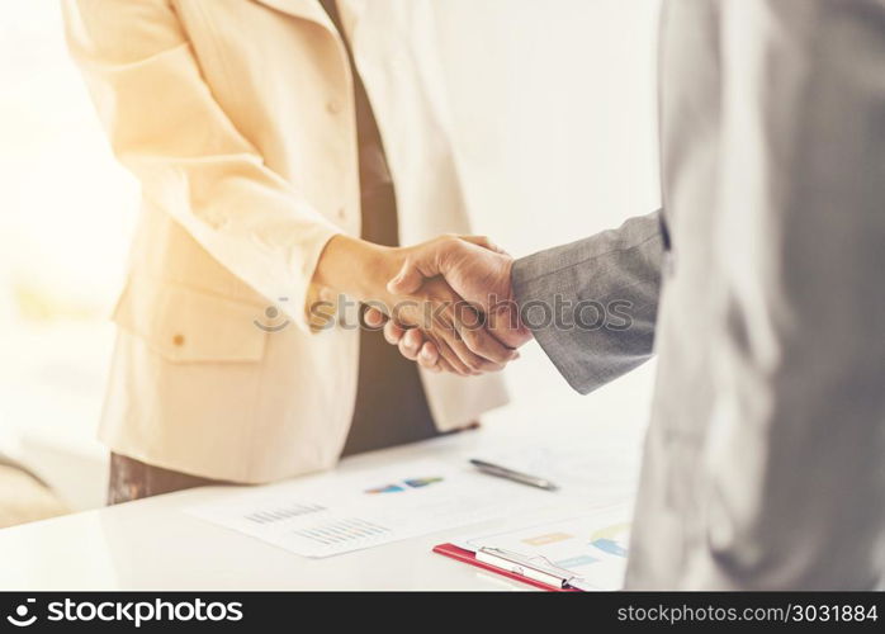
Relative to the camera, the document with chart @ column 372, row 506 sits at a depth of one hundred seventy-four centimetres.
The black pen sits one hundred eighty-four centimetres from the camera.
The clipboard is at a depth of one hundred fifty-one centimetres.
Between the surface at column 329, row 375 and the surface at column 785, row 8, the more distant from the lens is the surface at column 329, row 375.
In this image, the depth of the surface at column 327, row 89 is roughly one hundred ninety-seven centimetres.
